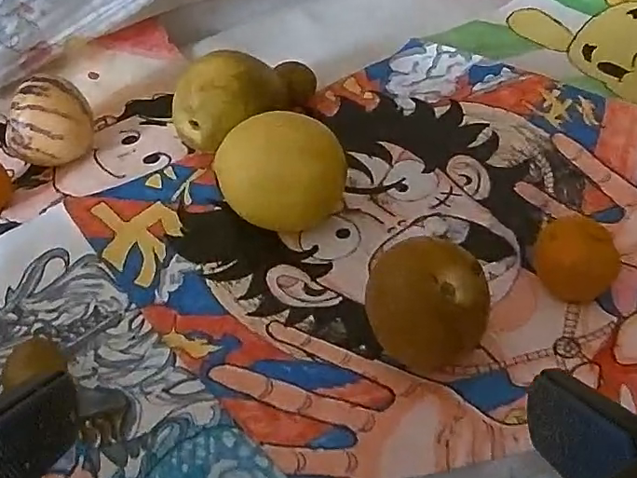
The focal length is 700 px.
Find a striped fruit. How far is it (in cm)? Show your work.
Location: (48, 122)
Edge pixels: (48, 77), (48, 166)
Span in pixels = 166 − 77 = 89 px
Physical span ≈ 5.0 cm
Depth = focal length × physical span ÷ span in pixels = 700 × 5.0 ÷ 89 = 39.3 cm
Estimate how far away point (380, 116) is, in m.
0.41
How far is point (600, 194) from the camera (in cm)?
32.5
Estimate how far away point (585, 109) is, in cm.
36.1
